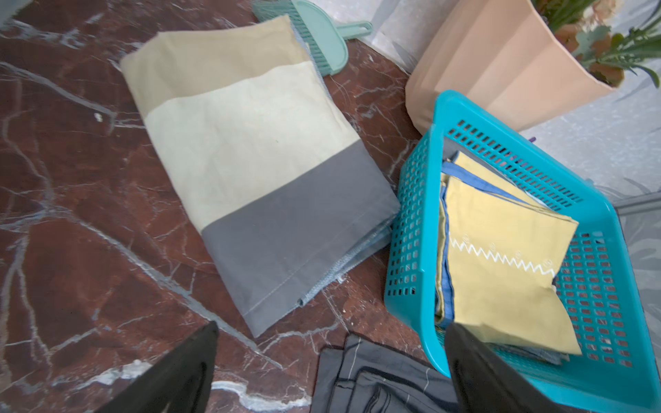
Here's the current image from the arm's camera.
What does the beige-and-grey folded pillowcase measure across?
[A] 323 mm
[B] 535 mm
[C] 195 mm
C
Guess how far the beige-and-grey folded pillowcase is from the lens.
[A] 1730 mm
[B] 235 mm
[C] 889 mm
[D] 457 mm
B
